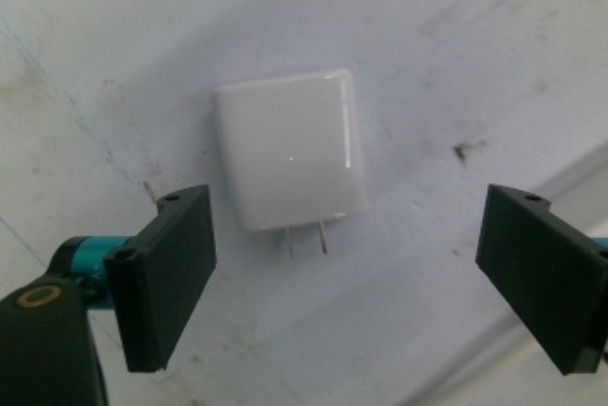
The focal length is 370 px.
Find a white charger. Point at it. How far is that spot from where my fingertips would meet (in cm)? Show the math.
Where the fingertips would meet: at (345, 228), depth: about 11.4 cm
White charger: at (286, 116), depth: about 12.0 cm
Ahead = object depth - fingertip depth = 12.0 - 11.4 = 0.6 cm
Right of the fingertips: about -1.9 cm
Down from the fingertips: about -3.6 cm
Total distance = sqrt(ahead^2 + right^2 + down^2) = sqrt(0.6^2 + (-1.9)^2 + (-3.6)^2) = 4.1 cm
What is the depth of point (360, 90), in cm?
14.3
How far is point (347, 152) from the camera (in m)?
0.124
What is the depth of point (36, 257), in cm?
15.2
